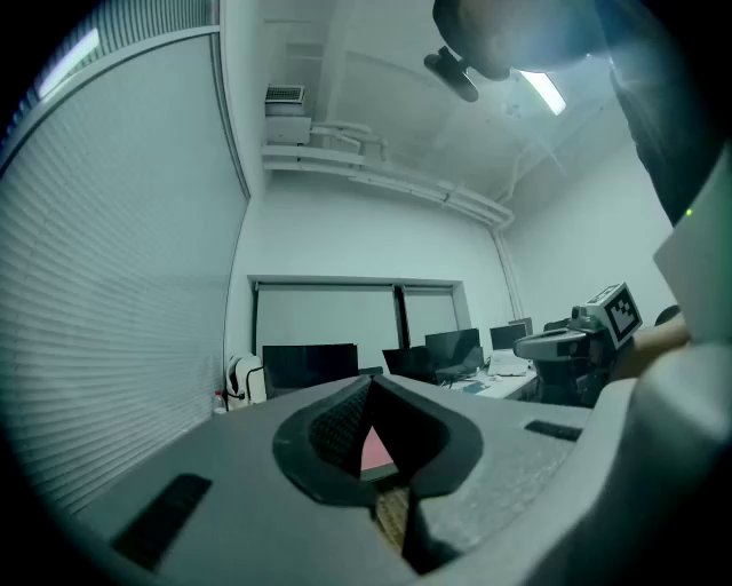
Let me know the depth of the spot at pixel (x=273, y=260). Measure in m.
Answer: 1.35m
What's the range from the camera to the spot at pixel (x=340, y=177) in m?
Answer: 1.87m
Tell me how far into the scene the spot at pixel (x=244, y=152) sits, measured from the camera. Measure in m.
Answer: 0.87m
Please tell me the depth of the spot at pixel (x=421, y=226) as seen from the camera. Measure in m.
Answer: 2.00m
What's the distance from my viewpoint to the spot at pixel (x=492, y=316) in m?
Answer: 1.95m
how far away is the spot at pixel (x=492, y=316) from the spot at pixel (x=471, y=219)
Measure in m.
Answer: 1.61m
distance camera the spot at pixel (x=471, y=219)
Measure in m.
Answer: 2.48m
